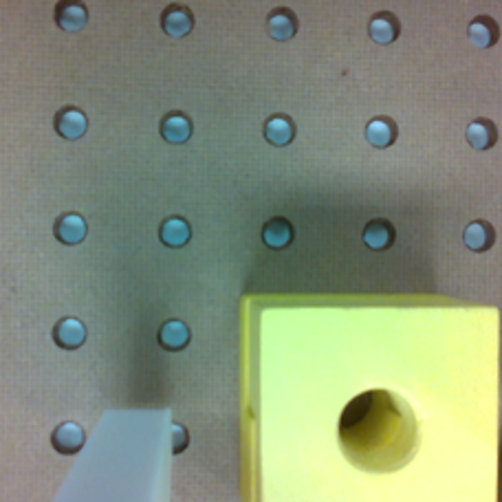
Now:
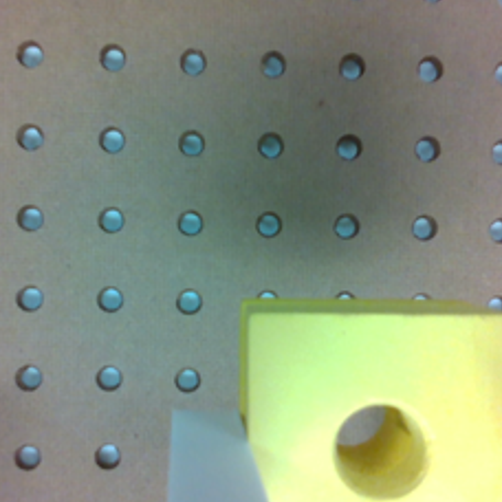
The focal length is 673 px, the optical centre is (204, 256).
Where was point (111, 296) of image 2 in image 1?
[70, 328]
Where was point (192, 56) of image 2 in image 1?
[176, 12]
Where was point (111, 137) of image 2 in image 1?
[69, 119]
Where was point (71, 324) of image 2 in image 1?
[17, 367]
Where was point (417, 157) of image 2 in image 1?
[468, 144]
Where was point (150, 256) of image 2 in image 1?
[123, 275]
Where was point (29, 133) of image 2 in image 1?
out of view
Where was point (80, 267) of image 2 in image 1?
[29, 291]
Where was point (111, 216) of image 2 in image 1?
[70, 223]
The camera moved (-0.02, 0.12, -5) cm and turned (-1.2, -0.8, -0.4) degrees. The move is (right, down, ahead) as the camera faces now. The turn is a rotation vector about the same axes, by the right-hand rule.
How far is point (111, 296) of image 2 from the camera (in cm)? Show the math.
In image 1: (70, 328)
Lens distortion: small
Without the rotation = (70, 328) rotated by (1.2, 0.8, 0.4) degrees = (80, 313)
Disparity in x = 80 - 111 = -31 px
Pixels from centre = 80 - 204 = -124 px
Depth = (focal length · move right - pixels from centre · move ahead) / disparity = (673 · (-0.02) - (-124) · (-5)) / (-31) = (-13.46 - 620) / (-31) = -633.46 / (-31) = 20.4 cm
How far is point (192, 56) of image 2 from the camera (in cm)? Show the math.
In image 1: (176, 12)
Lens distortion: small
Without the rotation = (176, 12) rotated by (1.2, 0.8, 0.4) degrees = (187, -4)
Disparity in y = -4 - 56 = -60 px
Pixels from centre = -4 - 256 = -260 px
Depth = (focal length · move down - pixels from centre · move ahead) / disparity = (673 · 0.12 - (-260) · (-5)) / (-60) = (80.76 - 1300) / (-60) = -1219.24 / (-60) = 20.3 cm
